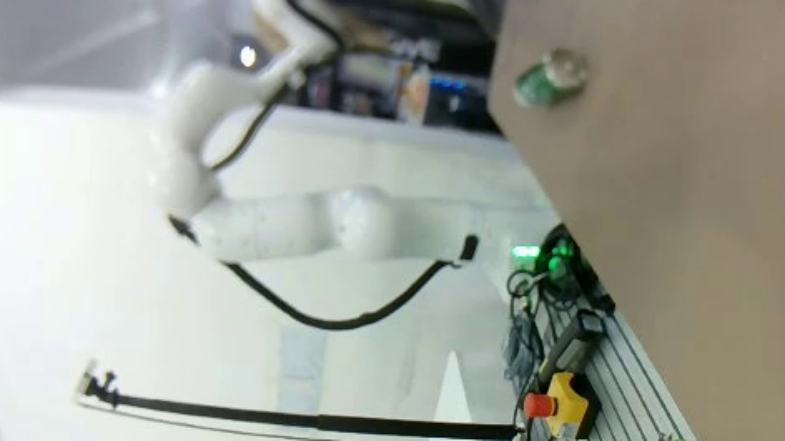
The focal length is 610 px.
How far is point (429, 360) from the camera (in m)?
2.297
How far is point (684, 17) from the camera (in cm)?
47.2
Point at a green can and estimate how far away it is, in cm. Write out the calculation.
Location: (552, 80)
Edges: (538, 61), (563, 98)
Size in the image = √((563 - 538)² + (98 - 61)²) = 45 px
Physical size ≈ 5.6 cm
Distance = focal length × physical size / size in the image = 610 × 5.6 / 45 = 75.9 cm
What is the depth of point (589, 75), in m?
0.679
